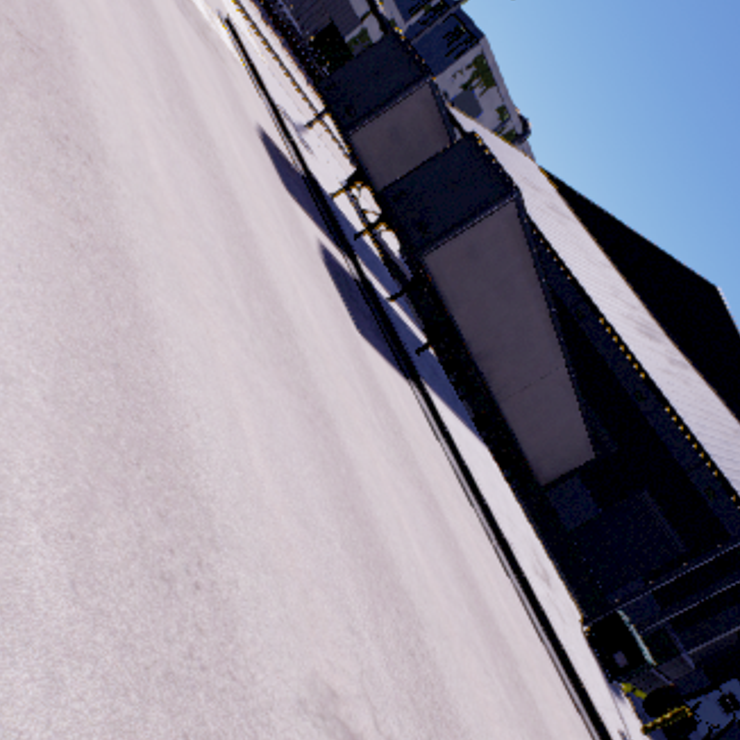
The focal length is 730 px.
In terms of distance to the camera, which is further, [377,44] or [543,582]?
[377,44]

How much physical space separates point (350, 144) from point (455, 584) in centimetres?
1428

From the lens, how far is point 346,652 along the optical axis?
604cm

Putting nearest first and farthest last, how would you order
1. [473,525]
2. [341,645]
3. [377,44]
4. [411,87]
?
[341,645] < [473,525] < [411,87] < [377,44]

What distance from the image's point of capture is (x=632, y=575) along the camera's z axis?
2708cm

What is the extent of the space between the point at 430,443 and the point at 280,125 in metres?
14.6

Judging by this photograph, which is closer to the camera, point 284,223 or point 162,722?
point 162,722

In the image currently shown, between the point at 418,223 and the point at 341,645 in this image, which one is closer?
the point at 341,645

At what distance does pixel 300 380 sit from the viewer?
393 inches

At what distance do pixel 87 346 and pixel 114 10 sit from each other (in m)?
10.4

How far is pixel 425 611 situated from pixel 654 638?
15.4 metres

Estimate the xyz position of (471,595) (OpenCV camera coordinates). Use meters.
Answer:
(1.60, 3.59, 11.02)

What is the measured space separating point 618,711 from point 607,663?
5.48ft

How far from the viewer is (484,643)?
10056 millimetres

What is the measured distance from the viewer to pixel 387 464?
11376mm

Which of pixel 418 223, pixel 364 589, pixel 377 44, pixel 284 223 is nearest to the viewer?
pixel 364 589

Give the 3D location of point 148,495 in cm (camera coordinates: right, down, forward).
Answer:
(-152, 89, 494)

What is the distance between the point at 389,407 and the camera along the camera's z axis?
14.3 meters

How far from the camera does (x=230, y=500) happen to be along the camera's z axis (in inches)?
235

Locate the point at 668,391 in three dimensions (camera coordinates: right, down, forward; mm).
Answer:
(9871, 844, 24085)

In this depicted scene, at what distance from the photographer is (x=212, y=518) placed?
5.50 metres

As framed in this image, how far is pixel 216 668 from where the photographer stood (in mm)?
4346

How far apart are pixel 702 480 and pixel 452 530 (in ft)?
60.9
